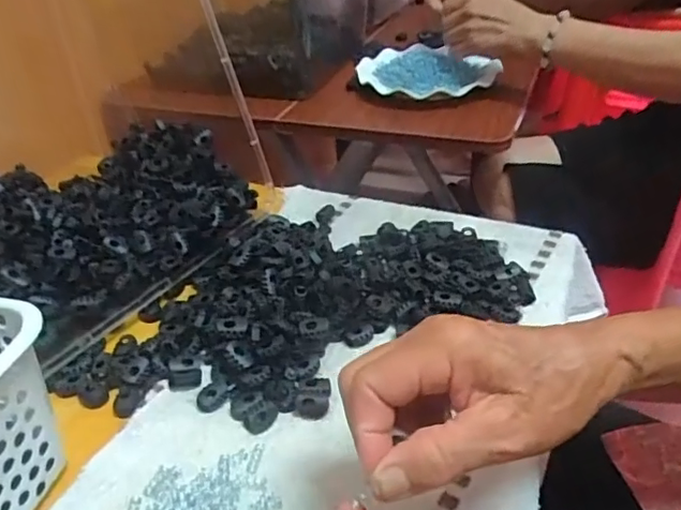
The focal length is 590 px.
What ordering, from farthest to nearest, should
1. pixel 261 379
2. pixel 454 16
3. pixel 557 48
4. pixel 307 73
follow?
pixel 307 73 → pixel 454 16 → pixel 557 48 → pixel 261 379

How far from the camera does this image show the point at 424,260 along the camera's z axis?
1.637ft

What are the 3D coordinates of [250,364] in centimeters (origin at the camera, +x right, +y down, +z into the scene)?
(-6.1, 7.5, 40.8)

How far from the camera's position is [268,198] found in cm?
59.5

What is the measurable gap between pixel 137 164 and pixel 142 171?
0.01m

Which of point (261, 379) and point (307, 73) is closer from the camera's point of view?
point (261, 379)

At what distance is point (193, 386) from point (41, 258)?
0.18 meters

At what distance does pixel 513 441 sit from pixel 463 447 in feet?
0.07

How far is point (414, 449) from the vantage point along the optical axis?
0.25m

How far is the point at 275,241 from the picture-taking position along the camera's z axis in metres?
0.50

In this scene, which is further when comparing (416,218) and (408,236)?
(416,218)

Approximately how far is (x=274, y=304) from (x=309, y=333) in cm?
3.9

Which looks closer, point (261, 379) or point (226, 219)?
point (261, 379)

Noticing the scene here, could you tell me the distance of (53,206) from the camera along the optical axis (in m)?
0.52

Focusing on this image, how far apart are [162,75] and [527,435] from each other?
2.384 ft

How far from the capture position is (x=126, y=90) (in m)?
0.80

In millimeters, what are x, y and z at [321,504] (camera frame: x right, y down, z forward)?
(-11, 145, 345)

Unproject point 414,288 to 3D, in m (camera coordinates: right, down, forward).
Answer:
(0.059, 0.027, 0.471)

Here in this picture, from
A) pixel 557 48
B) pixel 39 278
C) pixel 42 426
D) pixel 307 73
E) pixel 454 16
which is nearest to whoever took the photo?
pixel 42 426

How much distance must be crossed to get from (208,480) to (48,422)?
97 millimetres

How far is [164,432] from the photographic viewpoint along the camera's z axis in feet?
1.26

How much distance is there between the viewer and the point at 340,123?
2.337 feet

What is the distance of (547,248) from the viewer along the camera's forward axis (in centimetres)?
53.1
